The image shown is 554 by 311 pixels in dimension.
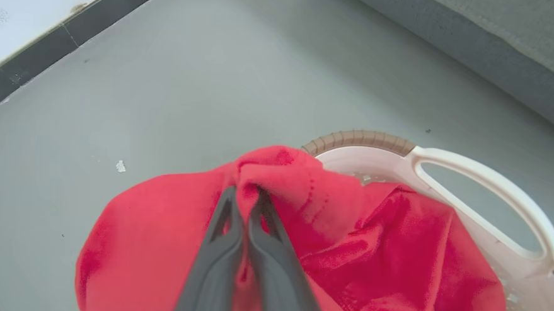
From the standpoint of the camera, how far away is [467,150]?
38.3 centimetres

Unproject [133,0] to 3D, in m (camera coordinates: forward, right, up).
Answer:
(0.485, -0.238, 0.258)

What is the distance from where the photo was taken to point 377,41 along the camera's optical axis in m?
0.459

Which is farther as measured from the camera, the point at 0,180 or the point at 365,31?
the point at 365,31

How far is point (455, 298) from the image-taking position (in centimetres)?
21.7

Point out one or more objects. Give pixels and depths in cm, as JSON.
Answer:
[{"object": "dark baseboard", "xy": [37, 53], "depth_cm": 41.8}]

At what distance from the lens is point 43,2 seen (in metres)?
0.384

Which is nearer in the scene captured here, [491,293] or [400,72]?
[491,293]

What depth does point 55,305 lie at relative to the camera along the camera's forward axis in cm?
30.6

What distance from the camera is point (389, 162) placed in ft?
0.714

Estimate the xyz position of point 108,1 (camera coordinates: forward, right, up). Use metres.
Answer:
(0.453, -0.264, 0.242)

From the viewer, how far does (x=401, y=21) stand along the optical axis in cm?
42.2

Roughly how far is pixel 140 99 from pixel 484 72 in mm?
445

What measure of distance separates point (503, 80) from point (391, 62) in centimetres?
13.4

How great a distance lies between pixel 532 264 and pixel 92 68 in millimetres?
543

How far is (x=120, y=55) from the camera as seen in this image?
0.454 m

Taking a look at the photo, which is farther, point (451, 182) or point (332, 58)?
point (332, 58)

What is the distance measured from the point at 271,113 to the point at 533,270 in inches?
11.71
